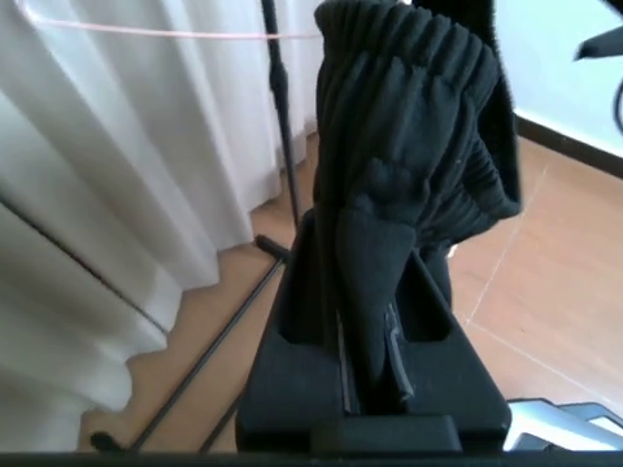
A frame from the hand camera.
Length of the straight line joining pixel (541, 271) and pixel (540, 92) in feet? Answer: 2.2
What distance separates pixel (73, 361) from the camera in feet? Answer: 3.4
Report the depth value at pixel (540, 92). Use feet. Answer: 5.1
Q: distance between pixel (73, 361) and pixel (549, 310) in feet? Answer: 4.5
